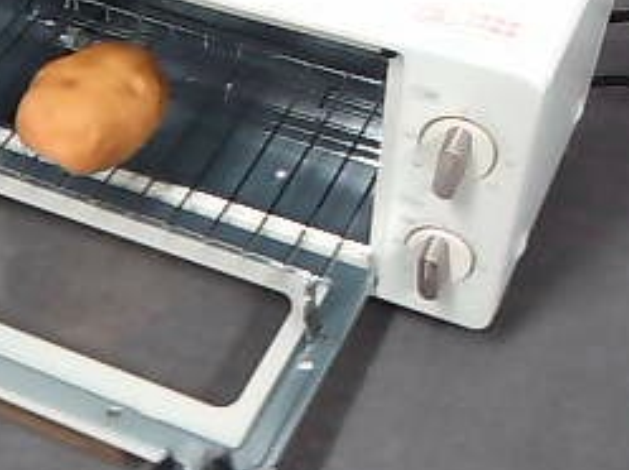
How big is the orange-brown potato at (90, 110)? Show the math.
Actual span: about 7.5 cm
Edge pixels: (60, 166), (128, 44)
Apparent span = sqrt((128 - 60)^2 + (166 - 44)^2) = 140 px
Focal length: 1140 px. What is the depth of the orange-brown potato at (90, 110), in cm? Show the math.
Depth = focal length * actual span / apparent span = 1140 * 7.5 / 140 = 61.1 cm
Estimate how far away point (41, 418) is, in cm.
62.6
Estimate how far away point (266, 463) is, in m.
0.547
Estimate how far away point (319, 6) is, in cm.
52.6
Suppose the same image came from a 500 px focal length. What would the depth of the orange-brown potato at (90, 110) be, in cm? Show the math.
Depth = focal length * actual span / apparent span = 500 * 7.5 / 140 = 26.8 cm
